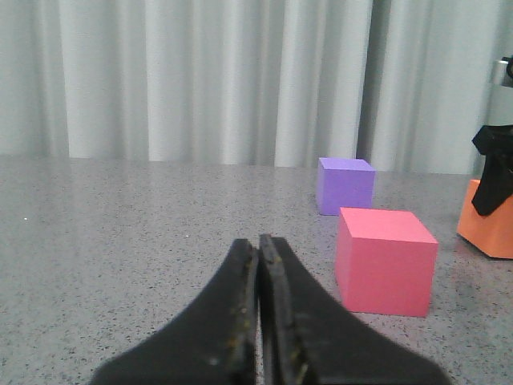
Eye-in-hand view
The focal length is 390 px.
- Looking at the reddish-pink cube located at 385,261, how wide is it? In inches, please.
- 3.2 inches
- Which is farther out, the purple cube located at 345,184 or the desk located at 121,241?
- The purple cube
- Length of the straight line joining the desk and the reddish-pink cube located at 385,261? In inches, please.
- 10.1 inches
- farther from camera: the reddish-pink cube located at 385,261 or the orange cube located at 488,228?
- The orange cube
- distance from the orange cube located at 488,228 to the purple cube located at 345,184? In inches, please.
- 6.1 inches
